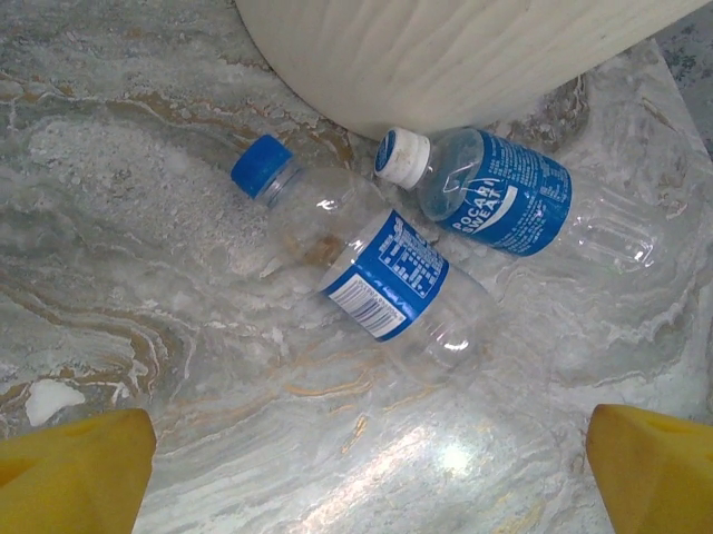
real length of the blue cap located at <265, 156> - 1in
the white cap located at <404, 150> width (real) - 1in
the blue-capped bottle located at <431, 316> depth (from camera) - 9in
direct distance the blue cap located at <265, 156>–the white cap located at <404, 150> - 3in
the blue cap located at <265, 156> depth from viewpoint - 8in
